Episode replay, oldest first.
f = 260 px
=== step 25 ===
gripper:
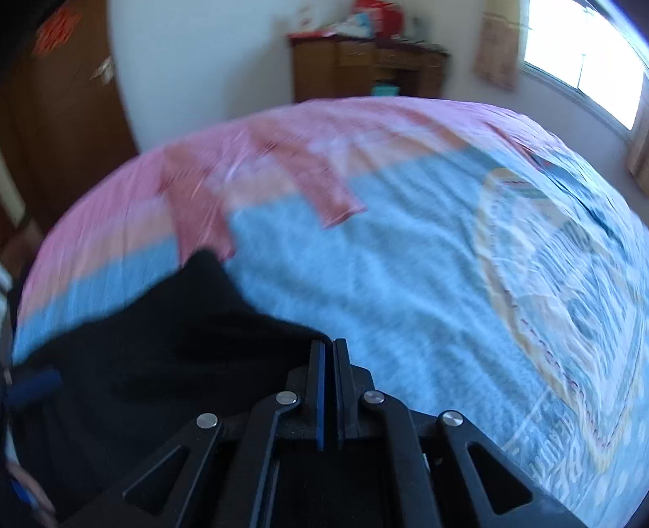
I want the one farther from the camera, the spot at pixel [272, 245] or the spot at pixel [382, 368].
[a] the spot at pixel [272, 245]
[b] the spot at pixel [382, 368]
a
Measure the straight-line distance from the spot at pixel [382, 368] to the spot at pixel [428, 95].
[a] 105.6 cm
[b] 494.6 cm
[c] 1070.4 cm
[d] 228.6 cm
d
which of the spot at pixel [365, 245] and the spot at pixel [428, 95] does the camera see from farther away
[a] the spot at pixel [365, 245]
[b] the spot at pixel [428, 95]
b
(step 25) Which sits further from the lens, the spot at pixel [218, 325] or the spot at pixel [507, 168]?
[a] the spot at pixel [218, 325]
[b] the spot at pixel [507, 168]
b
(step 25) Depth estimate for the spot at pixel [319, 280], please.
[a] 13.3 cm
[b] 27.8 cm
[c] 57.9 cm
a
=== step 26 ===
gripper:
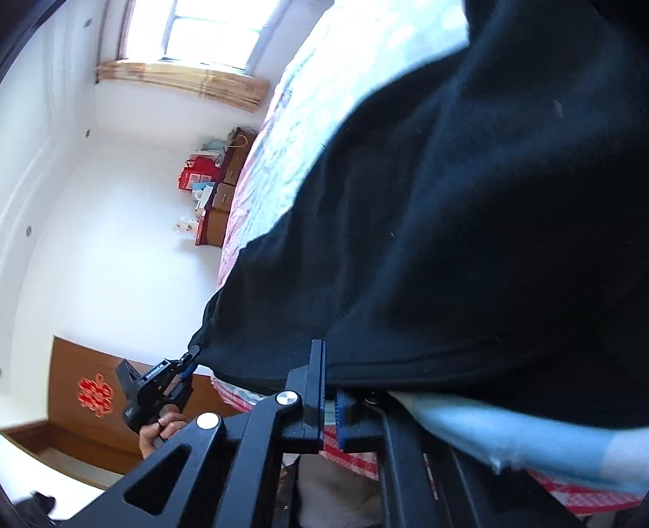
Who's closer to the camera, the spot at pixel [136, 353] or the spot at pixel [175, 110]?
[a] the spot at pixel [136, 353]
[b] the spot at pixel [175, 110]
a
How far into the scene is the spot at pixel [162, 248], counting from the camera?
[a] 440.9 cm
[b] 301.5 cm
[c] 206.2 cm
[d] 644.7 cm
c
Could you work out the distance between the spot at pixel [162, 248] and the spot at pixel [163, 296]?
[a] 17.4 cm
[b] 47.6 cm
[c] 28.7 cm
b
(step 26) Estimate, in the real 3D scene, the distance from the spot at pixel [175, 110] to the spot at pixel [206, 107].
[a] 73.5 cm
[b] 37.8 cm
b
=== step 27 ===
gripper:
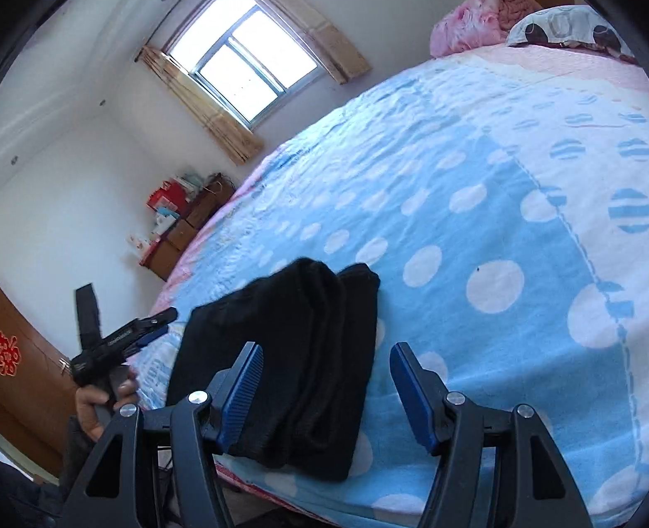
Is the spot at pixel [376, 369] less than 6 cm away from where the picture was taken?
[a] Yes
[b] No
b
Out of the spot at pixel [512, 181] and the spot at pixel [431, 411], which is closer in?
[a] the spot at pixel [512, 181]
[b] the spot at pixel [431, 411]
b
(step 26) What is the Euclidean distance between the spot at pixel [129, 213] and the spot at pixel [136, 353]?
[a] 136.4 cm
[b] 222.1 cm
a
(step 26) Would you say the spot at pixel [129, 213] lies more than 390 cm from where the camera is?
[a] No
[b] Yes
a
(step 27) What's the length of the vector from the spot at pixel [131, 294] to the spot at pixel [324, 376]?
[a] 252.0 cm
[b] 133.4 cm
a
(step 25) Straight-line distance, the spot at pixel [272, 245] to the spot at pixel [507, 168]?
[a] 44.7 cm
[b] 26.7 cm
b
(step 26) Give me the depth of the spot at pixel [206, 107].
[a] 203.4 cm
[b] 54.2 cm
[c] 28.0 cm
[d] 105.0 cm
a
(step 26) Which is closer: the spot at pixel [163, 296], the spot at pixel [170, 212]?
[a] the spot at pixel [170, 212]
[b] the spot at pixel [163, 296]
b
